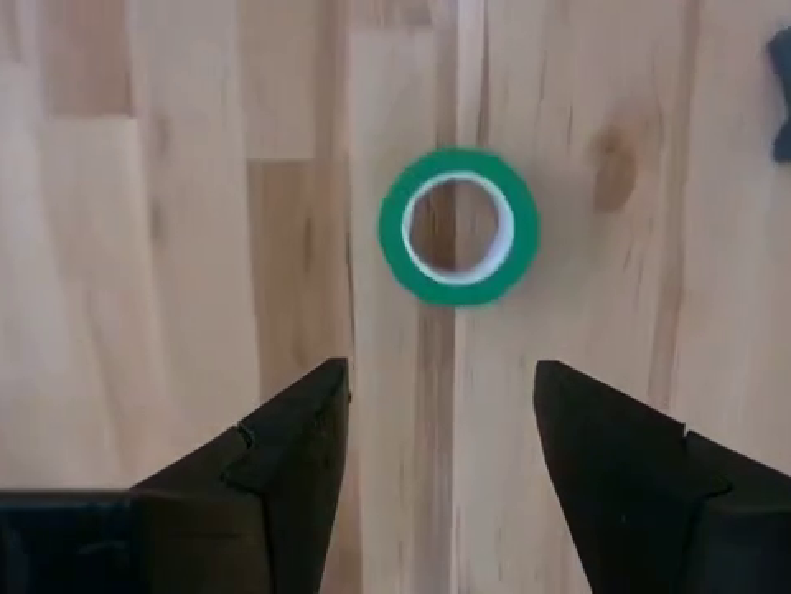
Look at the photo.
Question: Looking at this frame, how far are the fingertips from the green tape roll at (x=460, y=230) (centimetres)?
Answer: about 13.2 cm

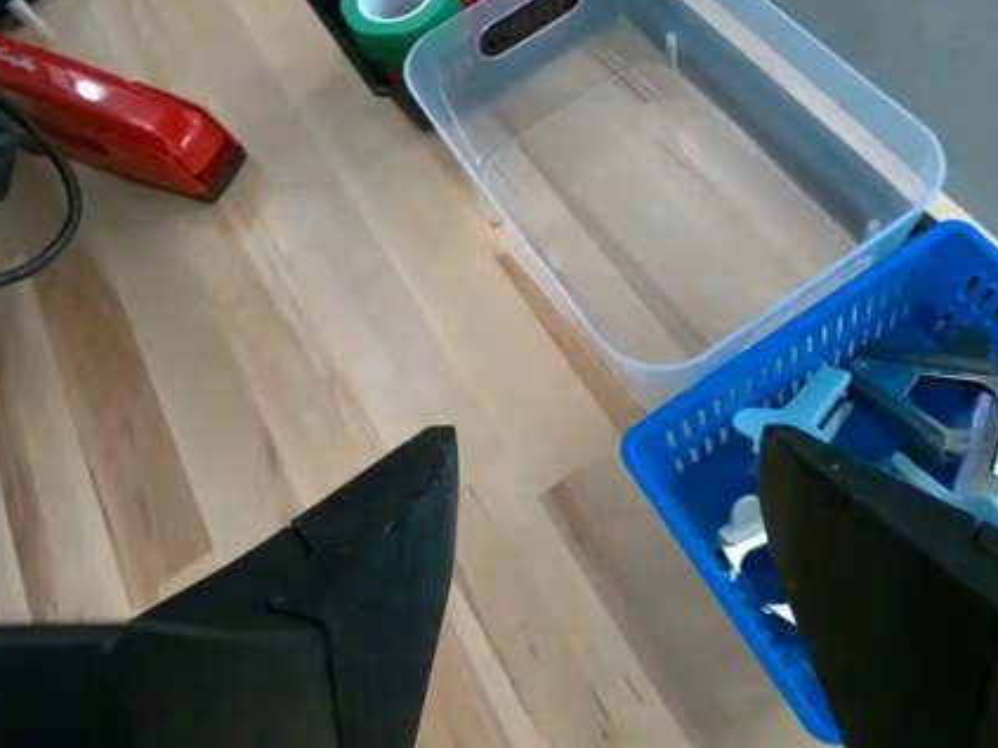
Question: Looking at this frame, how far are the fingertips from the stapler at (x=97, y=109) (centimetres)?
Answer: about 41.4 cm

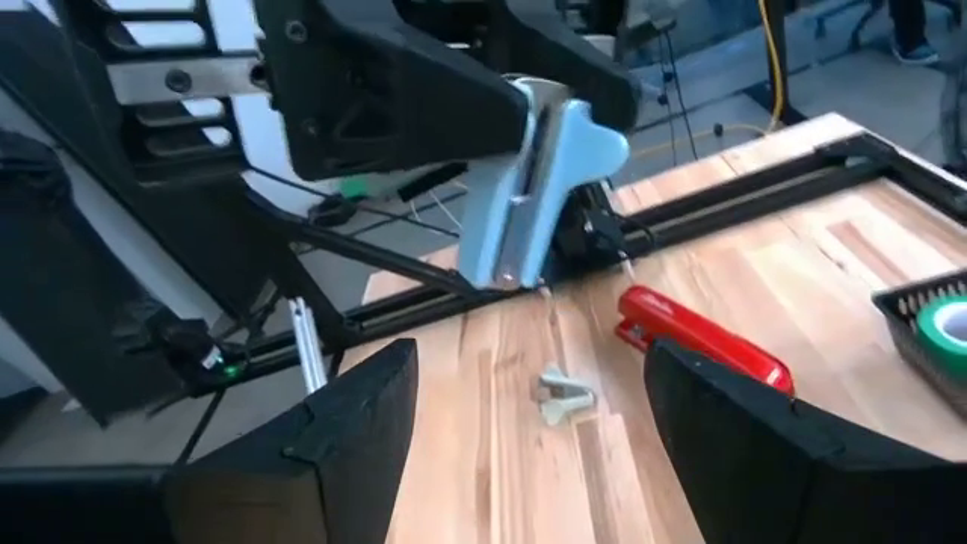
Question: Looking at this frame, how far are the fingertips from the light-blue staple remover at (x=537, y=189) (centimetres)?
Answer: about 4.3 cm

